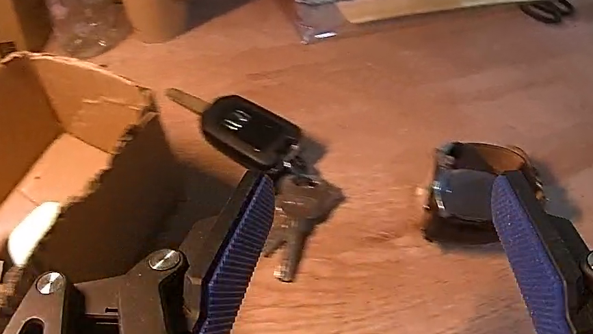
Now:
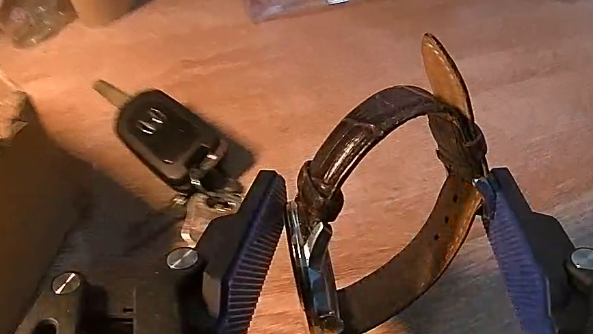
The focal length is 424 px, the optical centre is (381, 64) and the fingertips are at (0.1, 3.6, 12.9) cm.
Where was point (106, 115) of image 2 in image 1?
[179, 117]
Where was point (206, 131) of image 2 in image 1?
[289, 126]
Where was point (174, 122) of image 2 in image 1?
[260, 120]
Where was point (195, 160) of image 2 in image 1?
[282, 149]
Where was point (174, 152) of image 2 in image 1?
[263, 143]
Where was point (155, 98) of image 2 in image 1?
[237, 101]
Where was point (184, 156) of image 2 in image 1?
[273, 145]
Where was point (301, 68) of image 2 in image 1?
[351, 80]
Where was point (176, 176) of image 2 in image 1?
[268, 161]
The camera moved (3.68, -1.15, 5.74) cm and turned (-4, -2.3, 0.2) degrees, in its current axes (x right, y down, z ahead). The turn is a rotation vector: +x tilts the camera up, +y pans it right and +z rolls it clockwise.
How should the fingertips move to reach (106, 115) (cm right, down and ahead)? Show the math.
In image 1: (179, 117)
Lens distortion: too large to triangulate
Depth ≈ 20.2 cm
Right of the camera ≈ -15.6 cm
Down from the camera ≈ 2.9 cm
From the fingertips = (right, down, depth) − fingertips = (-15.6, 2.9, 20.2) − (0.1, 3.6, 12.9) = (-15.7, -0.7, 7.3) cm
Between the fingers? no
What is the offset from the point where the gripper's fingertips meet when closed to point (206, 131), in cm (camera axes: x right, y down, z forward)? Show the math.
In image 1: (289, 126)
Lens distortion: too large to triangulate
Depth ≈ 17.9 cm
Right of the camera ≈ -7.9 cm
Down from the camera ≈ 3.0 cm
From the fingertips = (right, down, depth) − fingertips = (-7.9, 3.0, 17.9) − (0.1, 3.6, 12.9) = (-8.0, -0.6, 5.0) cm
Between the fingers? no
